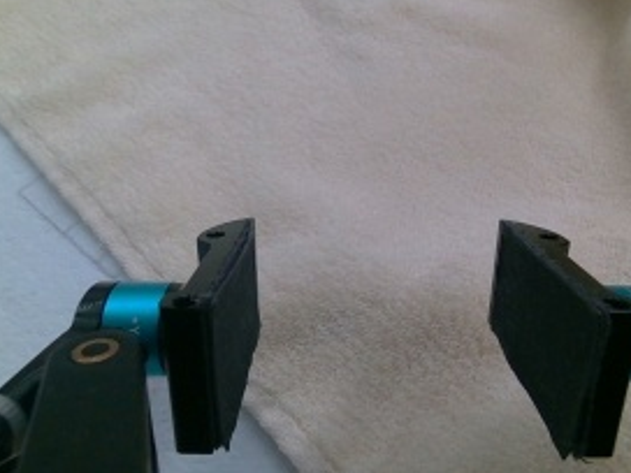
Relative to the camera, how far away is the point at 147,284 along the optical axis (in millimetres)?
85

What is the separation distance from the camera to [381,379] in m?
0.135

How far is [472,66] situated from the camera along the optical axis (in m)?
0.205

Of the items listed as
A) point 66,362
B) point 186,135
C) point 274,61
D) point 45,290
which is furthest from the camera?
point 274,61

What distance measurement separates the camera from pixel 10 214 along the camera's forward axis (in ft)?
0.518

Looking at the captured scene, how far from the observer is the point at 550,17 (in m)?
0.226

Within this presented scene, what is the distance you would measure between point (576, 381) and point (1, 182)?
17.1cm

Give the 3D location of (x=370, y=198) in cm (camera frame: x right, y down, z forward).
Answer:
(1.8, -1.3, 16.7)

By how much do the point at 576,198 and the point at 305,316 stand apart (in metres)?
0.104

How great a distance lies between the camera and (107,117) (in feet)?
0.593

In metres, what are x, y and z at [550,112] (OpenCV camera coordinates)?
(0.092, -0.048, 0.193)

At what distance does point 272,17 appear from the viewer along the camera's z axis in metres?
0.216

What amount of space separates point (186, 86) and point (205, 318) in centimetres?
14.1

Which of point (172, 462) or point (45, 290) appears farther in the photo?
point (45, 290)

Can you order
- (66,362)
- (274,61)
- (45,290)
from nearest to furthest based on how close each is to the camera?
(66,362), (45,290), (274,61)

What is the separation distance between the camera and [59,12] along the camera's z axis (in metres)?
0.210

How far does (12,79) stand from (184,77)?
2.47 inches

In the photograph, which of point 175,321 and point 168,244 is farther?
point 168,244

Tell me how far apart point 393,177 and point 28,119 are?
12.9 centimetres

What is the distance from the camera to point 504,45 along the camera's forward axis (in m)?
0.214

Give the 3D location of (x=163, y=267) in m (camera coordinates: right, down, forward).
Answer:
(-0.045, 0.009, 0.150)

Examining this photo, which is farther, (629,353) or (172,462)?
(172,462)

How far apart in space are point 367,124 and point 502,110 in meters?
0.054
